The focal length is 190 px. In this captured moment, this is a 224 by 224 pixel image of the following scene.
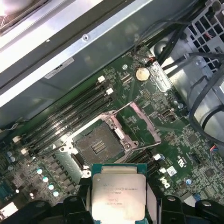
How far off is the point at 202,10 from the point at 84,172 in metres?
0.270

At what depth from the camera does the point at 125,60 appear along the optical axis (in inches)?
10.90

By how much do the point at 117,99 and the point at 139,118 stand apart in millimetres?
44

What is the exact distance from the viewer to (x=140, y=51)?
278 mm

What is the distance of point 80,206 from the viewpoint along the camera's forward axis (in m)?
0.100

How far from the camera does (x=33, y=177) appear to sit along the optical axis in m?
0.278

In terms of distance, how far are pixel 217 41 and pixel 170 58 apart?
72 mm

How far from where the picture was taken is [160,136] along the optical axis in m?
0.282

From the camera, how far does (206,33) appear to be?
0.247 m

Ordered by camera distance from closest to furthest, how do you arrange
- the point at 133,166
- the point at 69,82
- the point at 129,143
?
the point at 133,166 → the point at 69,82 → the point at 129,143

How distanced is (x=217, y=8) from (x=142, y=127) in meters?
0.172

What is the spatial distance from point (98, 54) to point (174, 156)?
0.188m

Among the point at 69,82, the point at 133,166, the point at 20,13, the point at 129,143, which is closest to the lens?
the point at 133,166

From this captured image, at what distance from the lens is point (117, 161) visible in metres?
0.279

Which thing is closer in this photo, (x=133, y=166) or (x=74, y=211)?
(x=74, y=211)

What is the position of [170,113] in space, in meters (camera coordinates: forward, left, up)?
(0.278, -0.088, -0.003)

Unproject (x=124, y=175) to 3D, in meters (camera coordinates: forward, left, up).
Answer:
(0.143, -0.009, -0.049)

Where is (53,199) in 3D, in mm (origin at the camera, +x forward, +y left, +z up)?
(279, 90, -135)

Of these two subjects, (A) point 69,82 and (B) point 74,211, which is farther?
(A) point 69,82

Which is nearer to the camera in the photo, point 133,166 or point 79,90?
point 133,166

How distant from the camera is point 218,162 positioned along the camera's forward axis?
28.5 centimetres

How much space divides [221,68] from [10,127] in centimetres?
27.4

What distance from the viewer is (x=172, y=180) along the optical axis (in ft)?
0.930
